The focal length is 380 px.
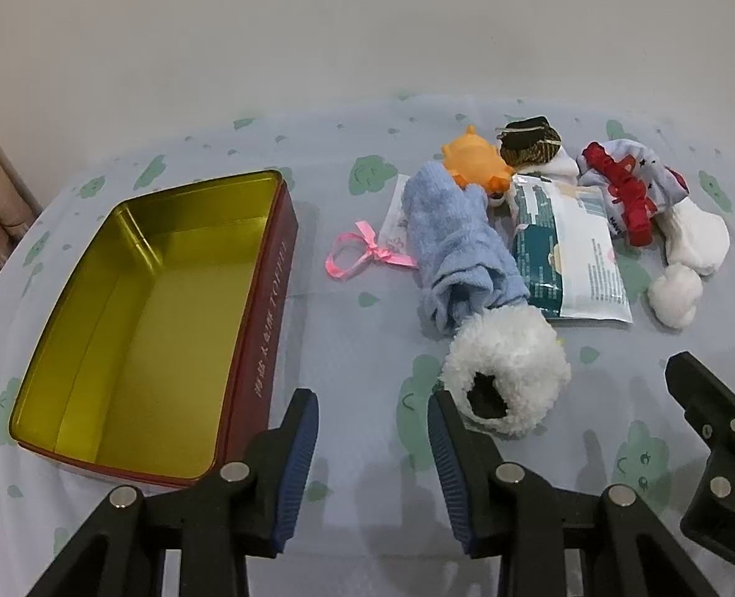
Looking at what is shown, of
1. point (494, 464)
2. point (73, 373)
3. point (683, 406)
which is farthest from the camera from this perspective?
point (73, 373)

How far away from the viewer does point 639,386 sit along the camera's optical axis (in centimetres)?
18.2

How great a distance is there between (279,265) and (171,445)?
0.142m

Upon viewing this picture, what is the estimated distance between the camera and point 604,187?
0.889 feet

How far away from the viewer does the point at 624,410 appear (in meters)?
0.177

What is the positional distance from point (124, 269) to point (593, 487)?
1.297 feet

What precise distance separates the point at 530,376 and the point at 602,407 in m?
0.064

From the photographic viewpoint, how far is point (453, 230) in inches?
8.23

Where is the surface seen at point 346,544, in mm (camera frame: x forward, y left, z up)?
(161, 11, -122)

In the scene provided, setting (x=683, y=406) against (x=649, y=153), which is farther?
(x=649, y=153)

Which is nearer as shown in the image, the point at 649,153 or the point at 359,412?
the point at 359,412

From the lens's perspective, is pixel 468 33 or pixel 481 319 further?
pixel 468 33

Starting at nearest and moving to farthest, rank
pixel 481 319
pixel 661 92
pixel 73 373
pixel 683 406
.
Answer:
pixel 683 406
pixel 481 319
pixel 73 373
pixel 661 92

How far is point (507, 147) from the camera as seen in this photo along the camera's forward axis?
0.976ft

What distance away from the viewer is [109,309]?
277 mm

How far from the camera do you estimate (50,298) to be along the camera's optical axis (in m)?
0.307

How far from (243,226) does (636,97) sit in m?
0.498

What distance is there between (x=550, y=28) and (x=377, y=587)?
0.523 metres

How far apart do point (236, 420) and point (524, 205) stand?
229 mm

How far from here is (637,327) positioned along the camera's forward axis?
206mm

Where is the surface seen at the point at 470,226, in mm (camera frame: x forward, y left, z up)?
(197, -55, 38)

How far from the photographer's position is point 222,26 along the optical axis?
35.7cm

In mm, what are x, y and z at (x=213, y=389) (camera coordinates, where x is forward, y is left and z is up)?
(232, 101, -60)
